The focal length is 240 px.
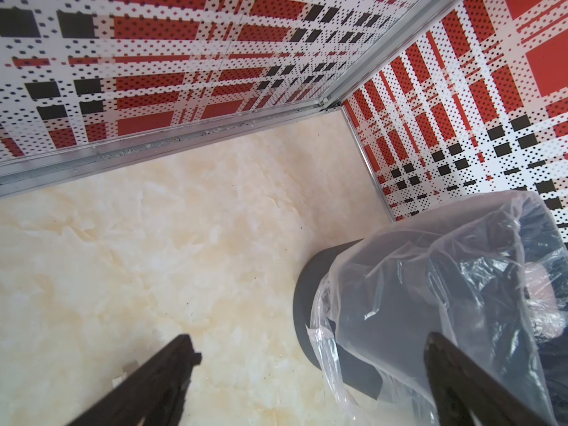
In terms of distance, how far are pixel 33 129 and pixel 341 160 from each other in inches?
17.43

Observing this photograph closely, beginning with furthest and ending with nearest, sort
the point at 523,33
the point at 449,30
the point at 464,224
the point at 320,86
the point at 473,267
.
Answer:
the point at 320,86, the point at 449,30, the point at 523,33, the point at 464,224, the point at 473,267

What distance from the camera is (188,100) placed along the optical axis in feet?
1.106

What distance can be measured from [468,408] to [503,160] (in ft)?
1.596

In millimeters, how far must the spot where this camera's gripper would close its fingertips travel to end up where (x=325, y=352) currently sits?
211

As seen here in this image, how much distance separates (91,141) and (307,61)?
32.1cm

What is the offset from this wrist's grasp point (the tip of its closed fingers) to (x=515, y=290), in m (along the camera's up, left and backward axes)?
(0.002, -0.142, -0.047)

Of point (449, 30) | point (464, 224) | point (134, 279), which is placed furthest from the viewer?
point (449, 30)

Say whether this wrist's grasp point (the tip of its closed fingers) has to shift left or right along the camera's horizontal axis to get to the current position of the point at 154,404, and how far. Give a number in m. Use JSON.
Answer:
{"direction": "left", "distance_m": 0.050}

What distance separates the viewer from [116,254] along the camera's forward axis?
280mm

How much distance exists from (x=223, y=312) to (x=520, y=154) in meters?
0.525

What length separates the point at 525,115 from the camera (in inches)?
13.48

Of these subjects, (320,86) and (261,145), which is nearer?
(261,145)

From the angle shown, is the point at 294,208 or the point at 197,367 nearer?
the point at 197,367

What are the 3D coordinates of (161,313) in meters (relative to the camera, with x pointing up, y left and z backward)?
(-0.107, 0.137, -0.289)

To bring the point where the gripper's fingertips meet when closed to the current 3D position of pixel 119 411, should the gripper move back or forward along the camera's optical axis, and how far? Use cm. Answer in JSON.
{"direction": "back", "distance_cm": 2.8}

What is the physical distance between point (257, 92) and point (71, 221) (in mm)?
300

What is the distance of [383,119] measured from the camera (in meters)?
0.521

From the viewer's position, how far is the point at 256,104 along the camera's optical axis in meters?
0.454

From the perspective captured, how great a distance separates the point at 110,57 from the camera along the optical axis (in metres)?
0.220

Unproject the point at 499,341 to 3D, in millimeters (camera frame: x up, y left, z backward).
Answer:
(-78, -139, -141)

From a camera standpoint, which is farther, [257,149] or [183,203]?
[257,149]

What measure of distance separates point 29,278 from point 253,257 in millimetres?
221

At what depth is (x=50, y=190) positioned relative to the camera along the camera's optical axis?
265 mm

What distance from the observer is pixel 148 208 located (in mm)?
304

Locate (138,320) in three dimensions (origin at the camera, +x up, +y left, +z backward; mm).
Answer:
(-109, 154, -277)

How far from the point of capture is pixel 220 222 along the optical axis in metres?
0.344
